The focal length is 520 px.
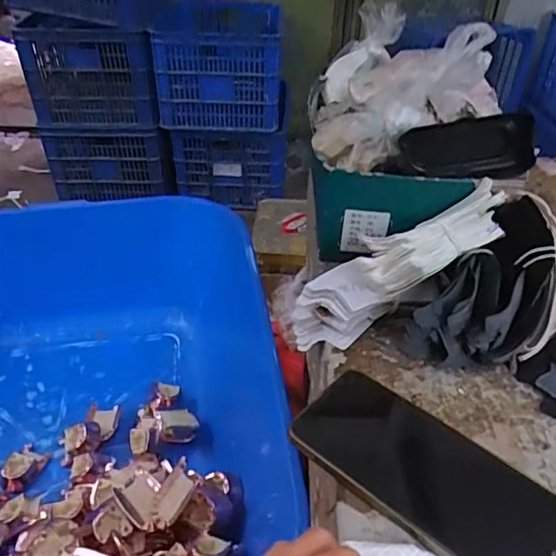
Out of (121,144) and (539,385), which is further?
(121,144)

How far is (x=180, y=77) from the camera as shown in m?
1.852

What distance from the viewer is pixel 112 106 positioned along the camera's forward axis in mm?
1751

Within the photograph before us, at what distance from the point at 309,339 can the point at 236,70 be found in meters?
1.807

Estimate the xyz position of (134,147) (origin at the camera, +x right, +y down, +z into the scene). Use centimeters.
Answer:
(-50.9, -46.0, 183.6)

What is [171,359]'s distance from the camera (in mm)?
731

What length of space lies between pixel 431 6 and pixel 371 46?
6.956 feet

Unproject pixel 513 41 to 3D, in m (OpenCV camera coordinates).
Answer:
(0.939, -0.944, 2.066)

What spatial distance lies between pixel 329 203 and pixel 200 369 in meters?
0.372

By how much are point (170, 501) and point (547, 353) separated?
34.3cm

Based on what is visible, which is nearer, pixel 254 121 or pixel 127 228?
pixel 127 228

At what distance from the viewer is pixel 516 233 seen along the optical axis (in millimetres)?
418

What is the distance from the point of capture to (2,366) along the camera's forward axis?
2.366 feet

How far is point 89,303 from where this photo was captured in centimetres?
79.6

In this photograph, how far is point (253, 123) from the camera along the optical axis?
6.291ft

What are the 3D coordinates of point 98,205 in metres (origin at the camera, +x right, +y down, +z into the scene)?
(-0.251, -0.101, 0.728)

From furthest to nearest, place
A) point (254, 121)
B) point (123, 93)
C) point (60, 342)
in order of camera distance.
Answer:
point (254, 121) > point (123, 93) > point (60, 342)

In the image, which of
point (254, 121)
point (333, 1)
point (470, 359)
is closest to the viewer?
point (470, 359)

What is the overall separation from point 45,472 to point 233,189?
1.526 m

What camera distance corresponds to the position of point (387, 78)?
517 millimetres

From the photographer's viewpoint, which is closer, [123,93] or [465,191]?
[465,191]

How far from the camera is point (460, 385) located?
15.23 inches

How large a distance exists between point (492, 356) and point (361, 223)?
16.3 cm
